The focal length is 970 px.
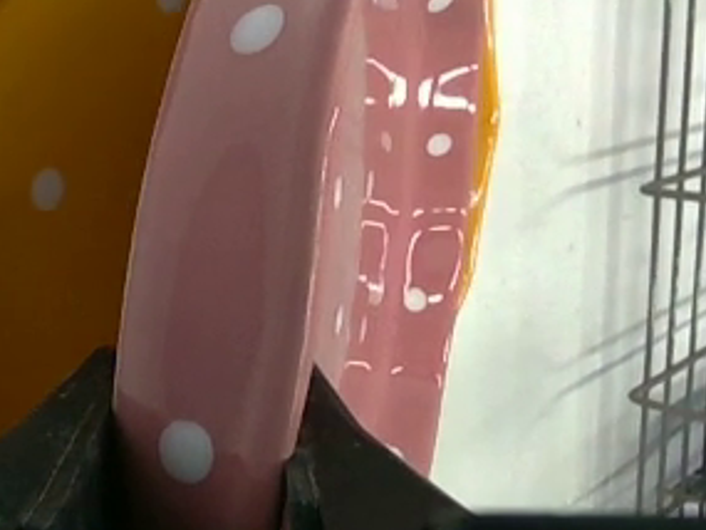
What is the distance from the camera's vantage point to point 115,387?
0.12m

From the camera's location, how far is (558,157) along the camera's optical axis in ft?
1.62

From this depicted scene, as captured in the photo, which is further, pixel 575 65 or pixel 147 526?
pixel 575 65

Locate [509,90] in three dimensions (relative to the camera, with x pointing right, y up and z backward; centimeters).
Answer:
(6.9, 7.9, -45.0)

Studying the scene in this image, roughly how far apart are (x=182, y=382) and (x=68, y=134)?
2.42 inches

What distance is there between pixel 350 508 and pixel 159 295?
39mm

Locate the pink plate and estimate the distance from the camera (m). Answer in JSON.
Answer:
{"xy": [308, 152], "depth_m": 0.109}

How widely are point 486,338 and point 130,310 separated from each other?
1.203ft

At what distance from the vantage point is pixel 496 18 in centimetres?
43.4

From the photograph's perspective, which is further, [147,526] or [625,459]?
[625,459]

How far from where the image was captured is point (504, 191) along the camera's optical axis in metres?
0.46

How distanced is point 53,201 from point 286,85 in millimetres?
60

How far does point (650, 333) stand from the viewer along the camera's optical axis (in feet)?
1.93

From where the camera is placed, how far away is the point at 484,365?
470mm

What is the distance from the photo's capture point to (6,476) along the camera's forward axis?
0.292 feet

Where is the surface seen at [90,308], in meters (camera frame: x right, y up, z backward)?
(-0.045, -0.007, -0.162)

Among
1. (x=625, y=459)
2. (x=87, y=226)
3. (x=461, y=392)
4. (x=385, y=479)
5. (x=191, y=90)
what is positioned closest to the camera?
(x=385, y=479)

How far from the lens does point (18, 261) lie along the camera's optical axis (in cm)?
15.1
